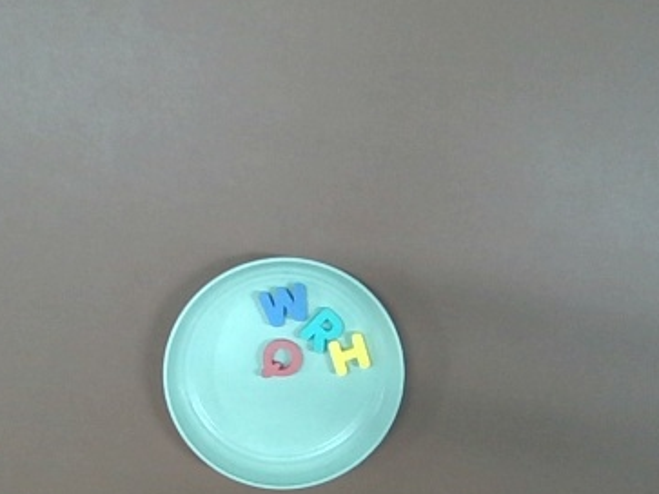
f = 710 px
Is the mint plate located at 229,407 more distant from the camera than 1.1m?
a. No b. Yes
a
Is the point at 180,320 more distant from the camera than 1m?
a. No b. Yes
a
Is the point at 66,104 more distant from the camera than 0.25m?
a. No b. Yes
b
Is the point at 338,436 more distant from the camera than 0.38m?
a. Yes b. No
a
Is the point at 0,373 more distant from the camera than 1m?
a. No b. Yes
a
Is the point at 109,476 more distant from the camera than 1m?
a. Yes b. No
b
